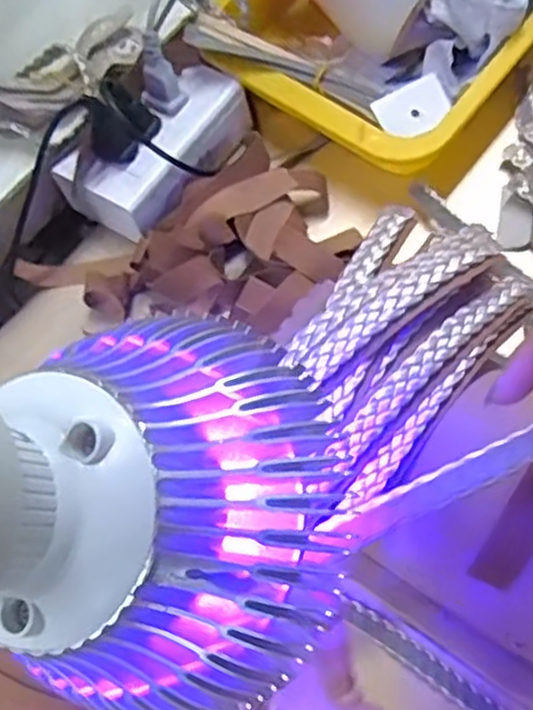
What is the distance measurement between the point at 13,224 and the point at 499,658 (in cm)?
40.1

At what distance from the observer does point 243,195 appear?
0.473 m

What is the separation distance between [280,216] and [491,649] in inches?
11.68

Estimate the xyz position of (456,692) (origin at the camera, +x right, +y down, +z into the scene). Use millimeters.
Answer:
(99, 177, 336)

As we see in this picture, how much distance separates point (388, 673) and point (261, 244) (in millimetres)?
270

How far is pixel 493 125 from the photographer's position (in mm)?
517

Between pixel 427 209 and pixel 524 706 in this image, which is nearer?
pixel 524 706

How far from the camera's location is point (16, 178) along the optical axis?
491 millimetres

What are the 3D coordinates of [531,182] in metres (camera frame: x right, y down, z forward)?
(0.170, -0.106, 0.460)

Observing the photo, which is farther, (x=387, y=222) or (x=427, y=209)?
(x=427, y=209)

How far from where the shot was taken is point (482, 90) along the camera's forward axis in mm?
481

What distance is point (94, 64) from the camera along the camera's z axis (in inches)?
19.88

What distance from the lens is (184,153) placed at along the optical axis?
0.493 metres

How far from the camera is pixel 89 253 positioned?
0.504m

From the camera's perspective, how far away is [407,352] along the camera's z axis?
0.304 m

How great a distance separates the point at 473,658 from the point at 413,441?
14.1cm

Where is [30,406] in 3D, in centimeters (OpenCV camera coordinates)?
(-4.0, 1.0, 12.5)

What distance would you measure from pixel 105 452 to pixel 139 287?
0.371m

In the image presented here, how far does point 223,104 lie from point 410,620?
0.352 metres

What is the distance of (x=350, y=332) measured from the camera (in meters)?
0.300
